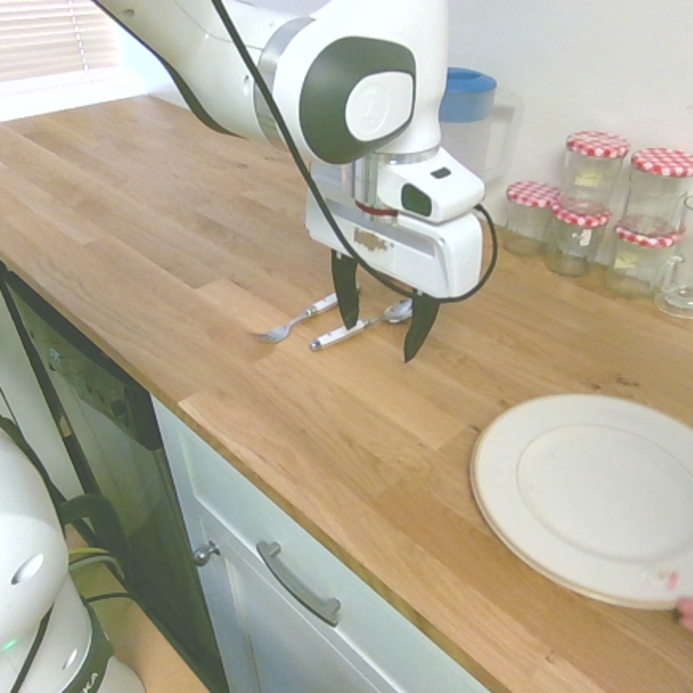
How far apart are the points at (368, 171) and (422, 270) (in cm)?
10.0
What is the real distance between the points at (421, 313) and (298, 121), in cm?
23.3
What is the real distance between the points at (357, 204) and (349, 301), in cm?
12.8
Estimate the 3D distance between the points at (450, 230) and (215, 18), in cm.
23.8
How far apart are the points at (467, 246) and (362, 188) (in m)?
0.104
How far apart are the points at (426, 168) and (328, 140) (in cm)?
12.5
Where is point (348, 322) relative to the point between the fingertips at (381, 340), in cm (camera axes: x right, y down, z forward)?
-3.7, -2.0, 1.0
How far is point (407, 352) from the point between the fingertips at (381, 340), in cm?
4.7
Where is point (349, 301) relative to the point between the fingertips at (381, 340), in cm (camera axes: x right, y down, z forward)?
-3.5, -4.1, -0.7
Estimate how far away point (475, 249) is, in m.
0.553
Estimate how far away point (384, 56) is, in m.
0.428
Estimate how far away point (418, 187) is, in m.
0.517
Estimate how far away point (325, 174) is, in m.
0.610
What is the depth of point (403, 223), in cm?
55.9
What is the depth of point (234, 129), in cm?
49.1
